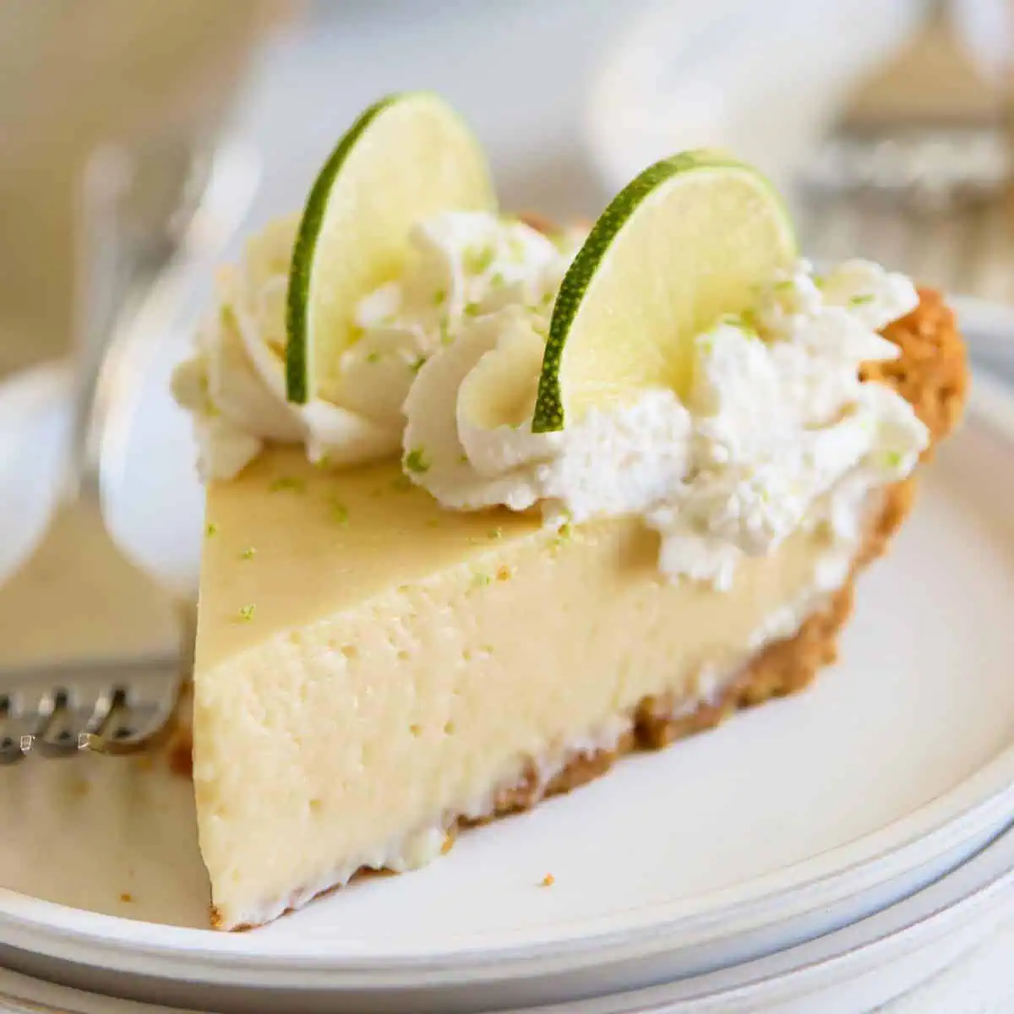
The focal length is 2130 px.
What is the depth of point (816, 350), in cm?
27.4
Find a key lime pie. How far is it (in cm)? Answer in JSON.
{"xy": [521, 490], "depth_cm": 26.2}
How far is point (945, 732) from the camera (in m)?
0.274
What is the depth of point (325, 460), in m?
0.278
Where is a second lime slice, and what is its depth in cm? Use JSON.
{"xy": [658, 280], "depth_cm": 27.0}
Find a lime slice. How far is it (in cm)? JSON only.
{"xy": [371, 223], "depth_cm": 29.0}
